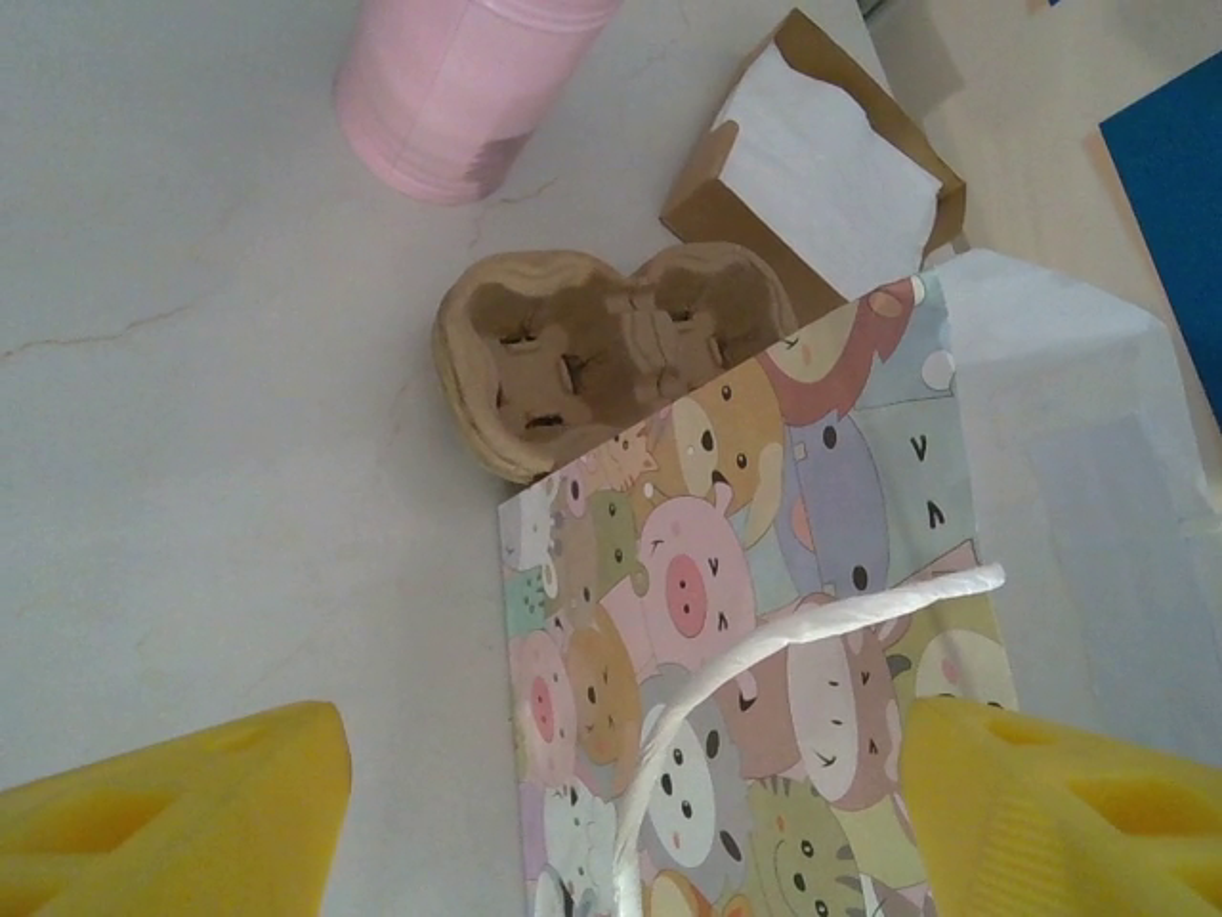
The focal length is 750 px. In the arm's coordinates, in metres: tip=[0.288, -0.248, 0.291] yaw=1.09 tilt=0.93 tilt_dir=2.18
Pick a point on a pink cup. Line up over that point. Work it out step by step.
Pink cup: at (447, 85)
Spot straight below the gripper: (284, 731)
Error right in the image: about 0.020 m
Error up in the image: about 0.277 m
Image right, in the arm's axes = (cos(yaw), sin(yaw)) = (cos(1.09), sin(1.09)) = (0.462, 0.887)
Image up, in the arm's axes = (-sin(yaw), cos(yaw)) = (-0.887, 0.462)
Move = error right * image right + error up * image up = 0.020 * (0.462, 0.887) + 0.277 * (-0.887, 0.462) = (-0.236, 0.146) m
Goal = tip + move = (0.288, -0.248) + (-0.236, 0.146) = (0.052, -0.102) m
Length of the move = sqrt((-0.236)^2 + 0.146^2) = 0.278 m
Lined up to begin with (within 0.02 m)? 0.278 >= 0.02, so no
